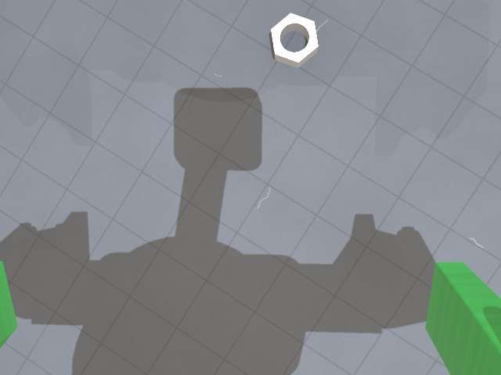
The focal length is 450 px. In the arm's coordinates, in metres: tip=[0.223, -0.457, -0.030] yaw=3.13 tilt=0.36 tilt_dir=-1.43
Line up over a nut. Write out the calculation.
Nut: pixel (300, 27)
Where the gripper would land: (244, 252)
Gap right in the picture ≈ 0.022 m
Gap up in the picture ≈ 0.085 m
Picture right, in the arm's axes = (cos(yaw), sin(yaw)) = (cos(3.13), sin(3.13)) = (-1.000, 0.012)
Picture up, in the arm's axes = (-sin(yaw), cos(yaw)) = (-0.012, -1.000)
Move = gap right × picture right + gap up × picture up = 0.022 × (-1.000, 0.012) + 0.085 × (-0.012, -1.000) = (-0.023, -0.085) m
New position = tip + move = (0.223, -0.457) + (-0.023, -0.085) = (0.200, -0.542) m
Distance to move = √((-0.023)² + (-0.085)²) = 0.088 m
Lined up before moving (within 0.02 m)? 0.088 ≥ 0.02, so no
